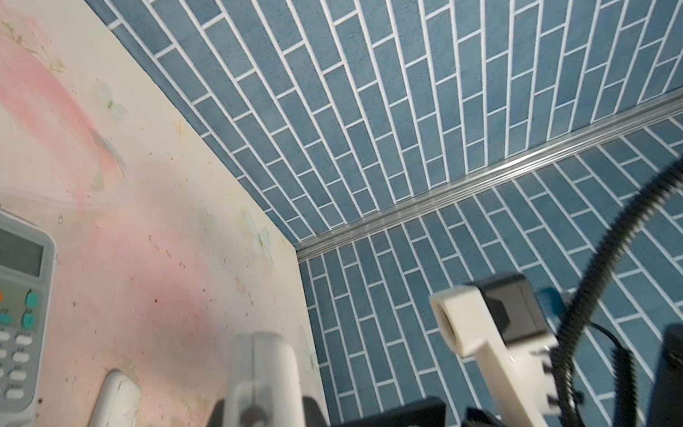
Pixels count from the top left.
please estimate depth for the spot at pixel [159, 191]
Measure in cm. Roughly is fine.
41
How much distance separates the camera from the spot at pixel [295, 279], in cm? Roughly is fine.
82
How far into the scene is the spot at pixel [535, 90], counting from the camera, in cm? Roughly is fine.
77
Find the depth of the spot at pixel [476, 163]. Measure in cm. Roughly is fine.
90
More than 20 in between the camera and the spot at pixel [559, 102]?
Yes.
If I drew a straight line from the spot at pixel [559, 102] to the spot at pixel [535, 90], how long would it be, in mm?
76
